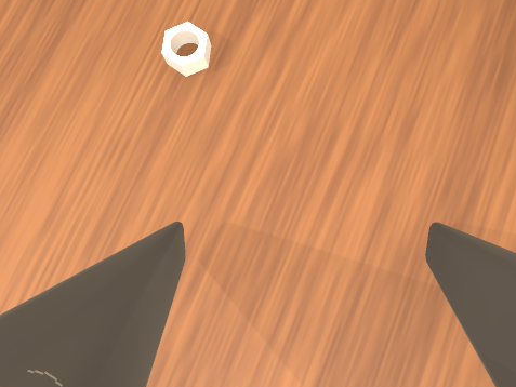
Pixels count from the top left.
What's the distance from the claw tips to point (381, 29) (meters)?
0.071 meters
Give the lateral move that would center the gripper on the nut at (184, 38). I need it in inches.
Left by 1.4 inches
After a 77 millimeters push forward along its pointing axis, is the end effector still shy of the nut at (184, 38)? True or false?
False
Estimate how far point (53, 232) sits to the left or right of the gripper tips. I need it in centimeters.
Left by 7.2 centimeters
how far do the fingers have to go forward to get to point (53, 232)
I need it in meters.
0.009 meters
